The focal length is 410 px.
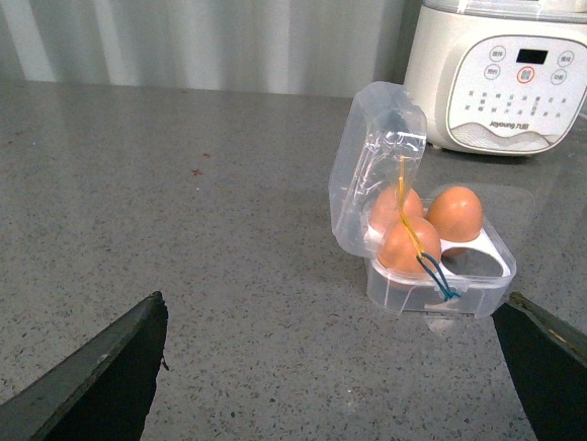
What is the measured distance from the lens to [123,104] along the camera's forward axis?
64.9 centimetres

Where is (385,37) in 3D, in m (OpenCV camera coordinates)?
(0.155, -0.309, 0.678)

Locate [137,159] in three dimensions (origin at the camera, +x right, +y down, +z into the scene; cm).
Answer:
(-18.2, -7.1, 47.0)

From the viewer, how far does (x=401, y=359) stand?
24.4cm

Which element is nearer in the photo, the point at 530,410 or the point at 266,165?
the point at 530,410

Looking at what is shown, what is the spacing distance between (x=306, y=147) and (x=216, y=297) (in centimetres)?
29.2

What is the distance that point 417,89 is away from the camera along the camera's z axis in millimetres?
519

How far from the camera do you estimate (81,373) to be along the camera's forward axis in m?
0.071

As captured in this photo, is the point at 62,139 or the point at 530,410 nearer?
the point at 530,410

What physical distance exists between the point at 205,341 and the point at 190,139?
0.344m

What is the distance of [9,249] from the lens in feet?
1.043

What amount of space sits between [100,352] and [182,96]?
0.691 m

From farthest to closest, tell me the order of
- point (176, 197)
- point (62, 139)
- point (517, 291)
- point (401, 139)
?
1. point (62, 139)
2. point (176, 197)
3. point (517, 291)
4. point (401, 139)

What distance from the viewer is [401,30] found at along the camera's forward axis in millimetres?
672

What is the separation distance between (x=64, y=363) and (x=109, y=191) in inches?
14.33

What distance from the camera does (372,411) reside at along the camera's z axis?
0.702 ft

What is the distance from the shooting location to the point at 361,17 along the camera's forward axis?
0.667 metres

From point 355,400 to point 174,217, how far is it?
0.229 meters

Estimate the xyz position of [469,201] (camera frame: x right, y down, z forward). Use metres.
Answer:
(0.131, -0.014, 0.300)

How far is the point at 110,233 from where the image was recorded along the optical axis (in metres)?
0.343

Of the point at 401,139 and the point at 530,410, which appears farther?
the point at 401,139

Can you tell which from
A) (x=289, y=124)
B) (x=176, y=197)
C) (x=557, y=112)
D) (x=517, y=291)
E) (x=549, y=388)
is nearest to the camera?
(x=549, y=388)

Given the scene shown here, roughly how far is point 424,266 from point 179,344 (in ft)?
0.521
